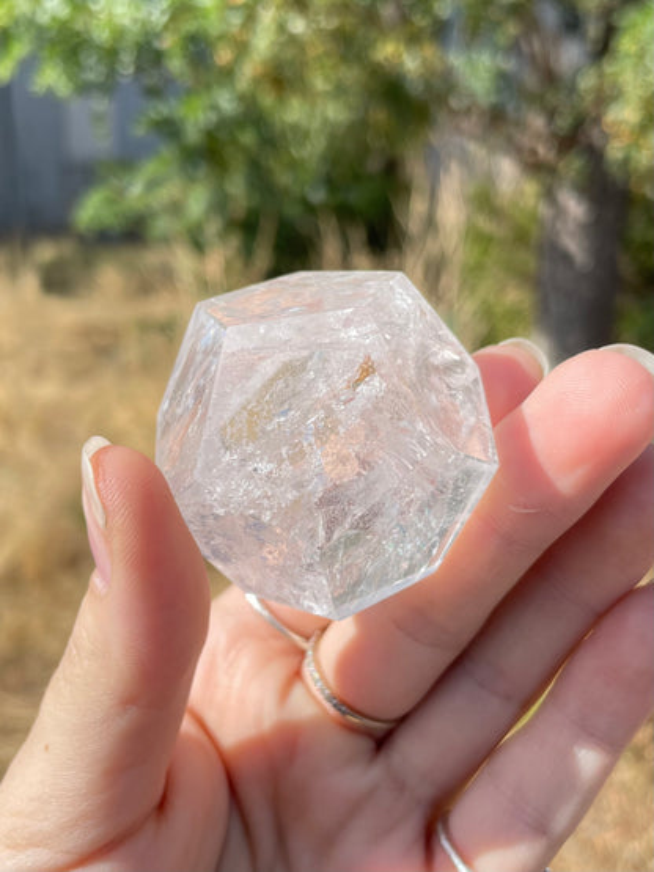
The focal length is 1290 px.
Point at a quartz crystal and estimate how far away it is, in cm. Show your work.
Pixel: (324, 436)
Edges: (293, 275), (359, 608)
Span in the image = sqrt((359 - 293)^2 + (608 - 275)^2) = 339 px
Actual span ≈ 4.9 cm
Distance from the camera = focal length * actual span / span in the image = 1290 * 4.9 / 339 = 18.6 cm
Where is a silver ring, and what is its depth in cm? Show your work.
Pixel: (334, 699)
Edges: (304, 657), (374, 736)
Span in the image = sqrt((374 - 304)^2 + (736 - 657)^2) = 106 px
Actual span ≈ 1.8 cm
Distance from the camera = focal length * actual span / span in the image = 1290 * 1.8 / 106 = 21.9 cm
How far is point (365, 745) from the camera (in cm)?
21.8
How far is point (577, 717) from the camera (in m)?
0.21
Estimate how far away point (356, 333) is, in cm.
18.9
